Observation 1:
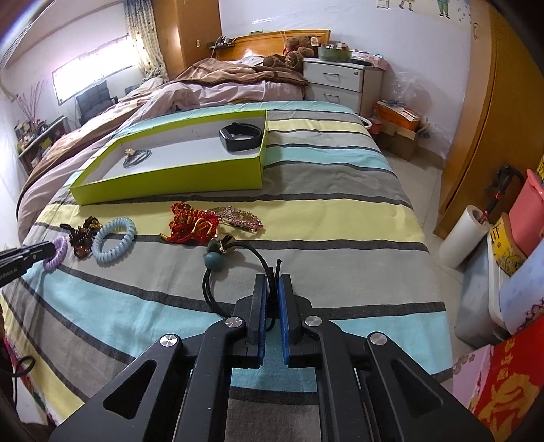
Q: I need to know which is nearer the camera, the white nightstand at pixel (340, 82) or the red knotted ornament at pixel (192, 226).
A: the red knotted ornament
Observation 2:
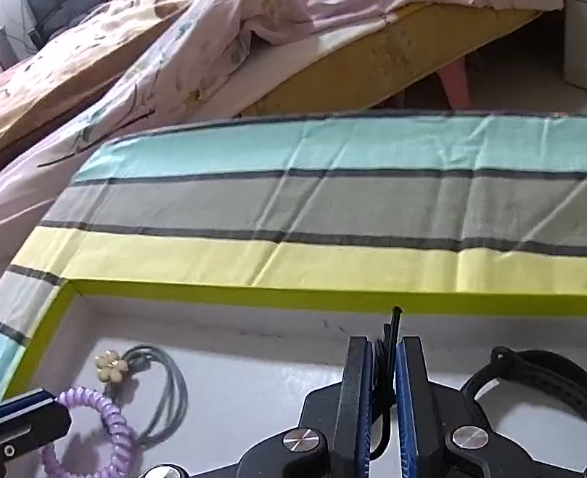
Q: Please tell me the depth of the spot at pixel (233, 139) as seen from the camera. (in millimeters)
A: 328 mm
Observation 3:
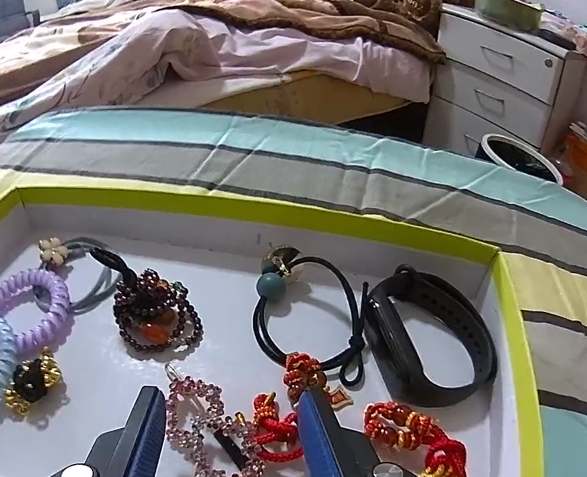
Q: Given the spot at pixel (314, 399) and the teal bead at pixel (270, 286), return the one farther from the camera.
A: the teal bead at pixel (270, 286)
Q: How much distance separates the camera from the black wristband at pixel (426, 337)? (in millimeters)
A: 174 mm
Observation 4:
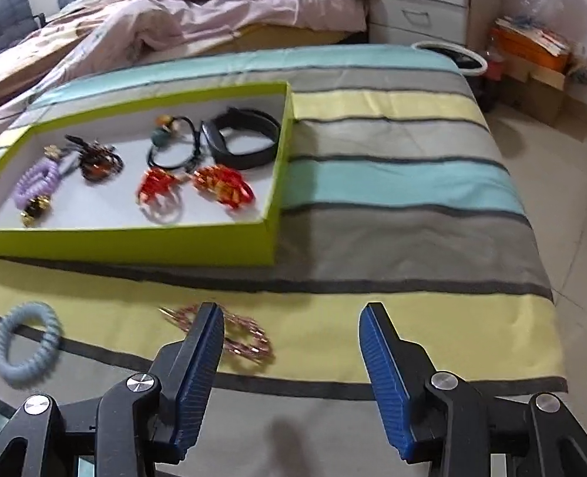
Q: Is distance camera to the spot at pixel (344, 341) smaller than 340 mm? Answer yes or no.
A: yes
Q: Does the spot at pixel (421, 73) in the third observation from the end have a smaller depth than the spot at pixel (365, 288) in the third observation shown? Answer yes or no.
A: no
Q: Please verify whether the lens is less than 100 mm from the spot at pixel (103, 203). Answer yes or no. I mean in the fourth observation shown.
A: no
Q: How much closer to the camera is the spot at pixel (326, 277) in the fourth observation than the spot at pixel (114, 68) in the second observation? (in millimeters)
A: 614 mm
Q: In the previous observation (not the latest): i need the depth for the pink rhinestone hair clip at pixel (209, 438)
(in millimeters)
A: 130 mm
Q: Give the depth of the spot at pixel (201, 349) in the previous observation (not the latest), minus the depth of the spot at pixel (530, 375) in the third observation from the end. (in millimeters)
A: 28 mm
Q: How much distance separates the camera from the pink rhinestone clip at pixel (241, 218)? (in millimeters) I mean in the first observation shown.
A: 169 mm
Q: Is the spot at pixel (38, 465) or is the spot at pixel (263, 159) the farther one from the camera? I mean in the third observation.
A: the spot at pixel (263, 159)
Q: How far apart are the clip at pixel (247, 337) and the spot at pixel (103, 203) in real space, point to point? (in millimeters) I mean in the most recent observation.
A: 155 mm
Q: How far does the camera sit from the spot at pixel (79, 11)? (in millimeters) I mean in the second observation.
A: 2085 mm
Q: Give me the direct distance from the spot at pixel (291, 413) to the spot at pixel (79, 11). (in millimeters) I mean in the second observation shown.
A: 2646 mm
